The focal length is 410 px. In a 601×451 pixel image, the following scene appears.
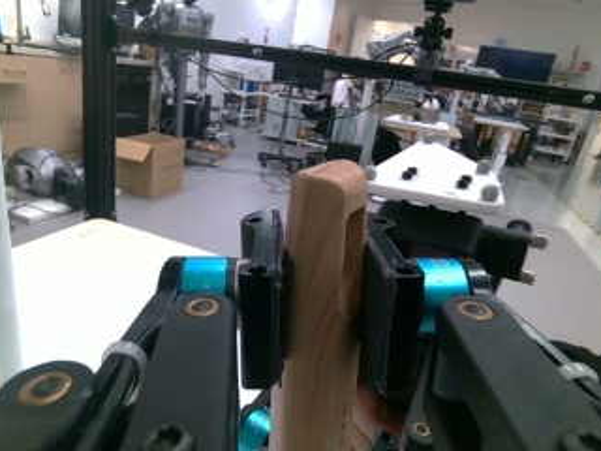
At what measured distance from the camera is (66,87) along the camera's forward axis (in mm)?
2895

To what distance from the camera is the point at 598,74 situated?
188.62 inches

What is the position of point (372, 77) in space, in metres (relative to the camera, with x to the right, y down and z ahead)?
(0.184, -0.379, 1.060)

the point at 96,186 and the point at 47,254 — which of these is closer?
the point at 47,254

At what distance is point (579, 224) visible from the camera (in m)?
3.878

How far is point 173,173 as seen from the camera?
284.7cm

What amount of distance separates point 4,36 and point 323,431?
11.753 feet

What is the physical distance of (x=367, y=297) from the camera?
88 millimetres

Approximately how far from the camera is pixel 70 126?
3.009 meters

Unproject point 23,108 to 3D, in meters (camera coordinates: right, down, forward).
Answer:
(-1.841, -0.781, 2.576)

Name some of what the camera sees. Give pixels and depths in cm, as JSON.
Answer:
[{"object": "wooden handle", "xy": [318, 311], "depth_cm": 8.7}]

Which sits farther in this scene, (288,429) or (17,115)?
(17,115)

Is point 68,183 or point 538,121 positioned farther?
point 538,121

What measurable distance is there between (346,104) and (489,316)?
407.4cm

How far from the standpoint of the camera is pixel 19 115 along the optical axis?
2556 millimetres

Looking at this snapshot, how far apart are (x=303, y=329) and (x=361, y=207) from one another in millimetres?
29

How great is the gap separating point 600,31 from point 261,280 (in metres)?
6.031

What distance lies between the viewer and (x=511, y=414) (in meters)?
0.053
